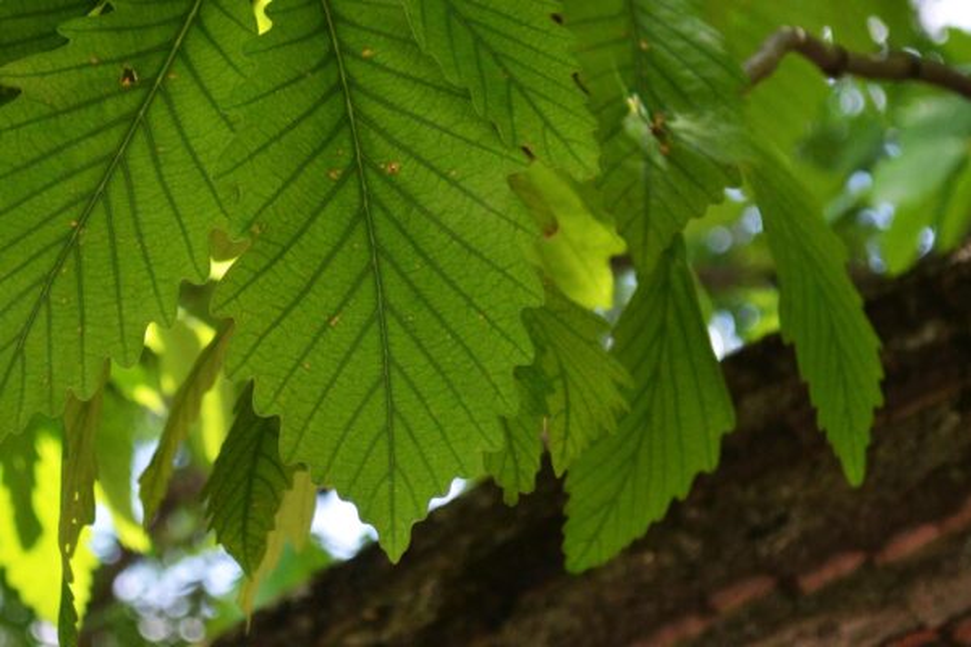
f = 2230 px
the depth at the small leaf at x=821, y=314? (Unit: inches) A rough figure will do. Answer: 29 inches
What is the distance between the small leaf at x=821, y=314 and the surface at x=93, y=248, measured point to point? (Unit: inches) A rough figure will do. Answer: 10 inches
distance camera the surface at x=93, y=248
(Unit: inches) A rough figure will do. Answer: 24 inches
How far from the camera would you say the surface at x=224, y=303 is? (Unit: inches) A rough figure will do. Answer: 24 inches
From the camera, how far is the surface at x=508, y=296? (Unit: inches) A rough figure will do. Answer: 24 inches
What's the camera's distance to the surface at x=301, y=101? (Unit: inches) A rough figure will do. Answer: 24 inches
